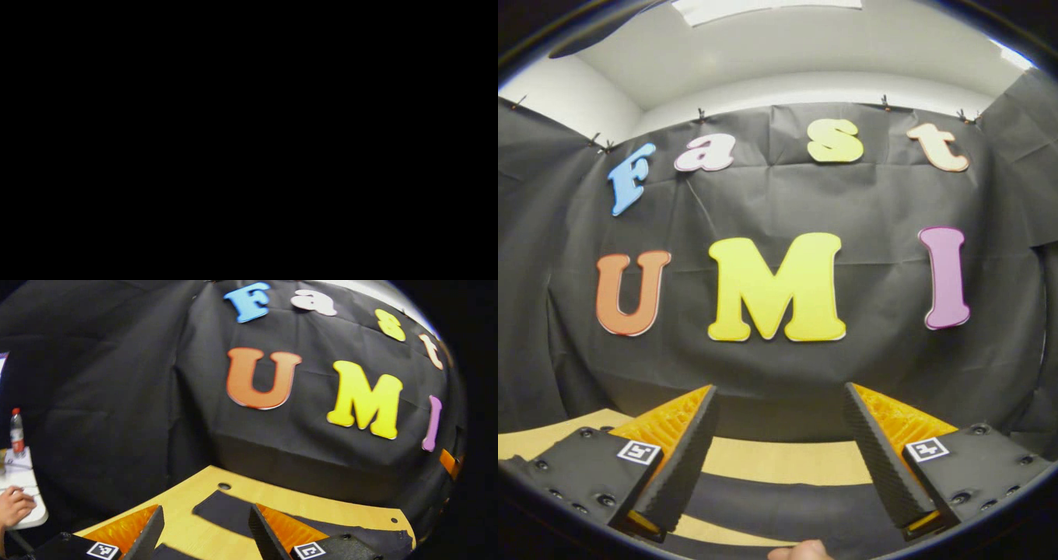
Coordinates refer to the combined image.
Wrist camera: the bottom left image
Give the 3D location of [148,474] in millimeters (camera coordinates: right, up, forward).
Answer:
(-529, -331, 781)

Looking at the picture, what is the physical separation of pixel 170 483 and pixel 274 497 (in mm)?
617

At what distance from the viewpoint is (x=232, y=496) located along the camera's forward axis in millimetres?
575

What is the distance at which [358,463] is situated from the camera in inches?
26.66

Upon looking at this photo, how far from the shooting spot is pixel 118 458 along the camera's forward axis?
646 millimetres

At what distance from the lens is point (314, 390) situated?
2.344ft

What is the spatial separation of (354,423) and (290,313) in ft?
2.184

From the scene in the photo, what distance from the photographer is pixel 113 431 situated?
60.8 centimetres

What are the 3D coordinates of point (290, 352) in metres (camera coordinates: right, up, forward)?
(0.200, 0.345, 0.739)

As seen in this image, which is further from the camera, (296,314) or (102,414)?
(296,314)

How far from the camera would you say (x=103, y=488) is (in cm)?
58.0

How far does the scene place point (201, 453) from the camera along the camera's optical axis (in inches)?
35.26

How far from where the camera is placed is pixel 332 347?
2.255 ft

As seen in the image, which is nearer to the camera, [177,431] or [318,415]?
[318,415]

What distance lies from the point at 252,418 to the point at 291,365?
12.71 inches

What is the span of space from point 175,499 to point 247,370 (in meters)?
0.665

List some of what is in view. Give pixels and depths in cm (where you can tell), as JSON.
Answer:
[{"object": "wooden table", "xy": [212, 536], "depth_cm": 33.8}, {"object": "desk", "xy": [25, 478]}]

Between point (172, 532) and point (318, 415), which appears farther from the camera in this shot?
point (318, 415)
